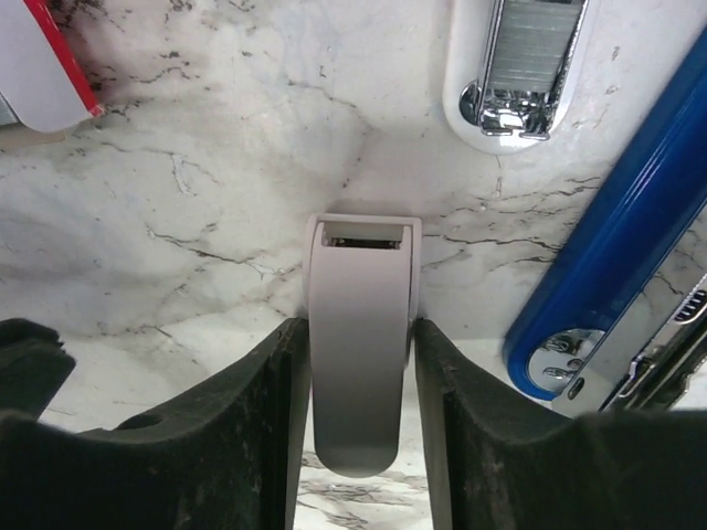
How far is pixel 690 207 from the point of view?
0.103 metres

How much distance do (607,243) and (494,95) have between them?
5.2 cm

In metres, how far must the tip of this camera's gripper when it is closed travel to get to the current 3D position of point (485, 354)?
0.042

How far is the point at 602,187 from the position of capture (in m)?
0.116

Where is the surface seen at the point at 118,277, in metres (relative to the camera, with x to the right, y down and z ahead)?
(-0.071, 0.004, 0.149)

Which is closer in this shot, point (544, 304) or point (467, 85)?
point (467, 85)

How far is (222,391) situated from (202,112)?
2.61 inches

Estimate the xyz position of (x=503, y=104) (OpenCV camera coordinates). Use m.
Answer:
(0.029, -0.031, 0.091)

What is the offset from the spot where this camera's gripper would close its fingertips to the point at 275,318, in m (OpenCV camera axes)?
(-0.027, -0.003, 0.004)

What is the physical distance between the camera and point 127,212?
0.443ft

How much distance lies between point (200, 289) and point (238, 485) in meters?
0.086

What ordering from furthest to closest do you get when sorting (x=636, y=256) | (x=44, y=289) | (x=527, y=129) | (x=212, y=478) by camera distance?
1. (x=44, y=289)
2. (x=636, y=256)
3. (x=527, y=129)
4. (x=212, y=478)

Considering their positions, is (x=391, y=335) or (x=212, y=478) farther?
(x=391, y=335)

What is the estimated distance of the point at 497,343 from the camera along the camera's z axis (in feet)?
0.494

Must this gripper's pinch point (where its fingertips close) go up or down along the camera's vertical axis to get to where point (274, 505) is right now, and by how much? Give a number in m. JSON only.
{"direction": "down", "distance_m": 0.029}

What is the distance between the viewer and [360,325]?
112 millimetres

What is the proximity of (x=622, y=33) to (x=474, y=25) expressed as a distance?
3.3 cm

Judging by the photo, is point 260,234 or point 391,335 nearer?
point 391,335

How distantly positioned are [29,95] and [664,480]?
115 millimetres

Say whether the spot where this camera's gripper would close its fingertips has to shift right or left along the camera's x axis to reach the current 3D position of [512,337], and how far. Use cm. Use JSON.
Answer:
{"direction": "right", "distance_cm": 4.6}

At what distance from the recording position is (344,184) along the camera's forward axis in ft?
0.404

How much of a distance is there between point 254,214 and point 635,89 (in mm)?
97

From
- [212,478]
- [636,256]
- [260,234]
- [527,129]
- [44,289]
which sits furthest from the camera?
[44,289]

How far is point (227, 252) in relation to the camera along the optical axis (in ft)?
0.458

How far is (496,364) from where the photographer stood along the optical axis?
0.512ft

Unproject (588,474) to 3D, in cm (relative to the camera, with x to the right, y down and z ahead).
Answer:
(1.7, 1.5, 3.3)

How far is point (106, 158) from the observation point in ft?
0.413
